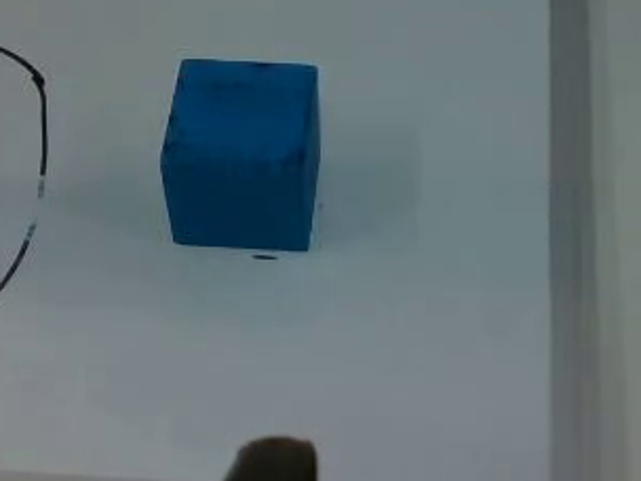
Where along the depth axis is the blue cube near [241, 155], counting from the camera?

Looks like 431 mm.

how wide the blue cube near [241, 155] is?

About 54 mm, judging by the image.

